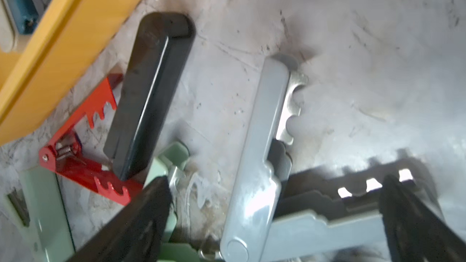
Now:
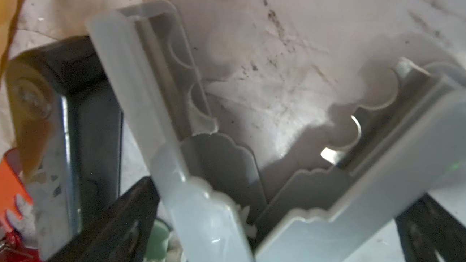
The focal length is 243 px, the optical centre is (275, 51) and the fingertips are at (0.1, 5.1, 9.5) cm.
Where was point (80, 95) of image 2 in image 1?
[174, 40]
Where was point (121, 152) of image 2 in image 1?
[175, 90]
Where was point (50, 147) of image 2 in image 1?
[146, 60]
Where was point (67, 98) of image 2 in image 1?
[169, 39]
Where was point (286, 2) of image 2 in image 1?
[291, 14]
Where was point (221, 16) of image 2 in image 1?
[256, 15]
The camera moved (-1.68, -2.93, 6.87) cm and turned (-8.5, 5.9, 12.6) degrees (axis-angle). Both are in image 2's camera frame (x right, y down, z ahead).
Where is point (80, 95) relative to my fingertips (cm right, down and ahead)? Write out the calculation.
Same point in image 1: (174, 40)
Lens distortion: small, but non-square pixels can throw off triangulation
Depth by eye ≈ 9.2 cm
Right of the camera = (x − centre x) × depth ÷ focal length = (80 − 275) × 9.2 ÷ 243 = -7.4 cm
Down from the camera = (y − centre y) × depth ÷ focal length = (95 − 51) × 9.2 ÷ 243 = 1.7 cm
From the fingertips = (right, down, depth) − fingertips = (-7.4, 1.7, 9.2) − (0.1, 5.1, 9.5) = (-7.5, -3.4, -0.3) cm
Would the fingertips close on that exact spot? no
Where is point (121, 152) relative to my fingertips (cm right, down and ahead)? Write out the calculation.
Same point in image 1: (175, 90)
Lens distortion: small
With the camera's turn undone = (175, 90) rotated by (8.5, -5.9, -12.6) degrees = (154, 79)
Disparity in y = 79 − 152 = -73 px
Pixels from centre = 79 − 51 = 28 px
Depth = (focal length × move down − pixels from centre × move ahead) ÷ disparity = (243 × (-2.93) − 28 × 6.87) ÷ (-73) = (-711.99 − 192.36) ÷ (-73) = -904.35 ÷ (-73) = 12.4 cm
Right of the camera ≈ -7.8 cm
Down from the camera ≈ 4.8 cm
From the fingertips = (right, down, depth) − fingertips = (-7.8, 4.8, 12.4) − (0.1, 5.1, 9.5) = (-7.9, -0.3, 2.9) cm
Would the fingertips close on that exact spot? no
